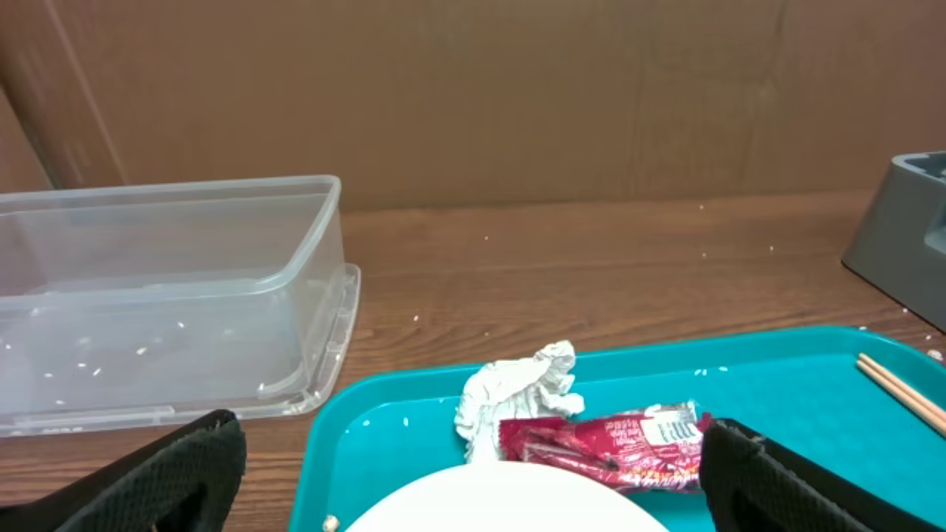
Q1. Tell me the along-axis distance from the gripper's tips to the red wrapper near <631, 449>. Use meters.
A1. roughly 0.129 meters

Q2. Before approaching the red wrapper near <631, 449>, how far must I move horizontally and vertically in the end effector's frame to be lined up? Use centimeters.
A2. right: 9.1 centimeters and down: 14.2 centimeters

